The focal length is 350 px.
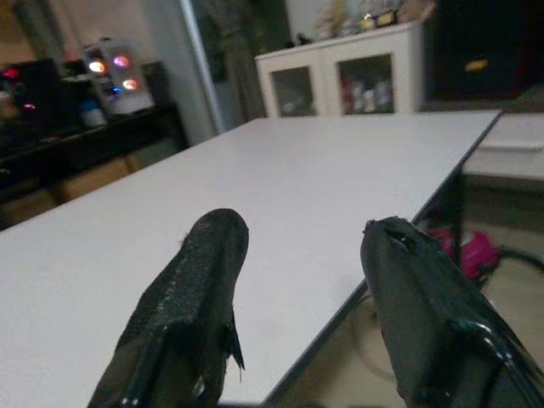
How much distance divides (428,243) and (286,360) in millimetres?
218

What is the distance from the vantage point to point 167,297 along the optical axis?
0.207 feet

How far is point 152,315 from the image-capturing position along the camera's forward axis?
0.061 metres

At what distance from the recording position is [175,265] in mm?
70

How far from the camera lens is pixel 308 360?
0.890 ft

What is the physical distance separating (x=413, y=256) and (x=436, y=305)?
13 mm

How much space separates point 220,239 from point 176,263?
12mm

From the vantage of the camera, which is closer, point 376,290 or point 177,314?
point 177,314

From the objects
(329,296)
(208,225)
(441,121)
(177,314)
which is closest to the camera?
(177,314)

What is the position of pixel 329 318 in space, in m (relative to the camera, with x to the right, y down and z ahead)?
(0.045, 0.098, 0.295)

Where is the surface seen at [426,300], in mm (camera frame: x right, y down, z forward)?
(28, 18, 66)

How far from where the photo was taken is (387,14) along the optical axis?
137.3cm

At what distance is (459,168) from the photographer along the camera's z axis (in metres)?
0.541

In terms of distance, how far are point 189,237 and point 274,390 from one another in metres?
0.205

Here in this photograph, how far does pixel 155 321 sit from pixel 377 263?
5.8 cm

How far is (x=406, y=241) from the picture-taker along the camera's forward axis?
7.8 centimetres

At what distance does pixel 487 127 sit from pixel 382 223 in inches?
30.54

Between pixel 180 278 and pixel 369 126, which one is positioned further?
pixel 369 126

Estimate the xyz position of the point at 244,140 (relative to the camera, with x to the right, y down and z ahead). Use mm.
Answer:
(-81, -157, 884)

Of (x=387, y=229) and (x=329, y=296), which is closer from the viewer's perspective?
(x=387, y=229)

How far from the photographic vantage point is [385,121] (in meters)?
0.867

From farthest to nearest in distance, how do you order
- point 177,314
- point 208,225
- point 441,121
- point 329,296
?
point 441,121 → point 329,296 → point 208,225 → point 177,314

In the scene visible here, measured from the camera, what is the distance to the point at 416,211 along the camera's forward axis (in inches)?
17.16
